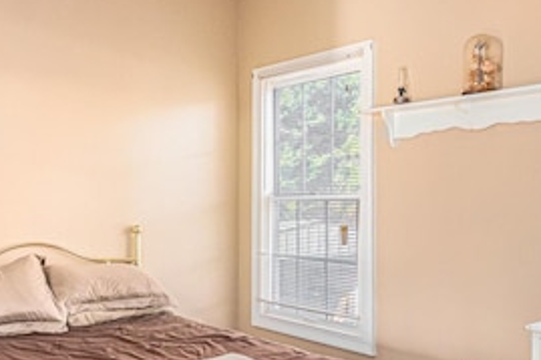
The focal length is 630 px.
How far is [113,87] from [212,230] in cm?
117

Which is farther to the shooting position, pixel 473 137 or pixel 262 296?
pixel 262 296

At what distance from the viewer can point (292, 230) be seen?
4.10m

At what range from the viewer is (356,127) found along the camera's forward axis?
3.73 meters

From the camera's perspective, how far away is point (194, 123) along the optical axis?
4.17 m

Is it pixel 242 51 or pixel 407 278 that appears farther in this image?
pixel 242 51

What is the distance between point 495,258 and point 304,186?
1.34 metres

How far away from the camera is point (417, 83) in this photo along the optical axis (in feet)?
11.1

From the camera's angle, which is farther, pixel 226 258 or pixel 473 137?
pixel 226 258

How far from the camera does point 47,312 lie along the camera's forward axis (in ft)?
9.56

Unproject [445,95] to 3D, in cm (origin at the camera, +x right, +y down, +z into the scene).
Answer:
(87, -42, 328)

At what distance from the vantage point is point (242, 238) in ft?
14.3

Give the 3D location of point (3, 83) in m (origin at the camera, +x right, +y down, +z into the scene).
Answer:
(-1.44, -0.52, 3.26)

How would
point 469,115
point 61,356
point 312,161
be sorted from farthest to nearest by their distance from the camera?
point 312,161
point 469,115
point 61,356

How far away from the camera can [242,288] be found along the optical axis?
14.2 ft

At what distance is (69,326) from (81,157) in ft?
3.36

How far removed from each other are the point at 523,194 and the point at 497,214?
0.15 meters

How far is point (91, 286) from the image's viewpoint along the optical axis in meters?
3.17

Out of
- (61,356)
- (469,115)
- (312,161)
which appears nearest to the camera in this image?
(61,356)

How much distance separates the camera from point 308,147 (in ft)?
13.2

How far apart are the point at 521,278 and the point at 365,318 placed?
94 cm

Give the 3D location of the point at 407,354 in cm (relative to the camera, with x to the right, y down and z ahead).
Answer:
(71, 93, 339)

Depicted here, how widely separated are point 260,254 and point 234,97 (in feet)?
3.64
